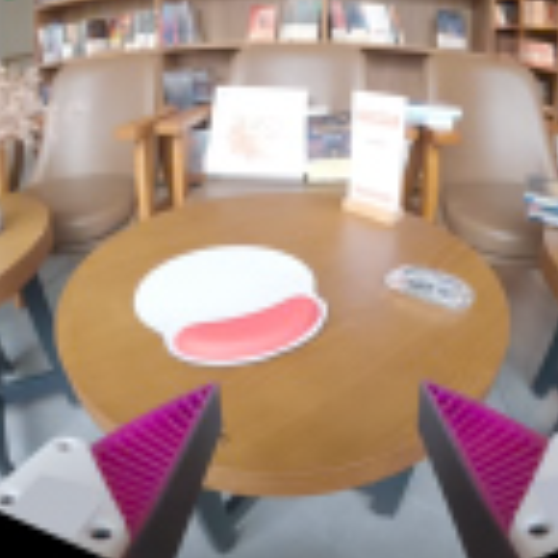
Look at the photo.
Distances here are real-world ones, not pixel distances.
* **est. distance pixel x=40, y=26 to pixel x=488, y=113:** 2524 millimetres
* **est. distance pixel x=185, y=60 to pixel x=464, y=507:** 2609 millimetres
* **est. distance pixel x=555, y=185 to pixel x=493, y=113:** 571 millimetres
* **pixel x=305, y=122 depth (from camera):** 1217 millimetres
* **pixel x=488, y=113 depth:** 1188 millimetres
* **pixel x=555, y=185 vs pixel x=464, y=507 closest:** pixel x=464, y=507
